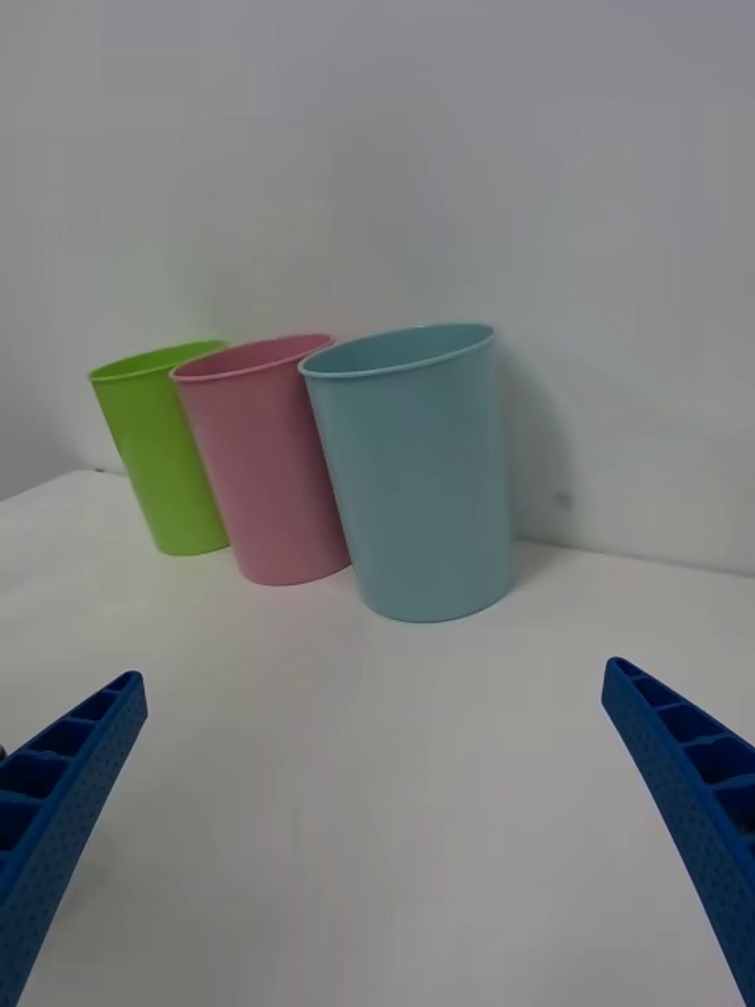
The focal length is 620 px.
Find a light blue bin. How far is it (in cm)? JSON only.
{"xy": [416, 460], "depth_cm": 46.5}
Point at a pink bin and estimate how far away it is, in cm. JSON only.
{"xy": [255, 431], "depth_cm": 55.8}
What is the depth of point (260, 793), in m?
0.395
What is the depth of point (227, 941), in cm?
31.2
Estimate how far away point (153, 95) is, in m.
0.662
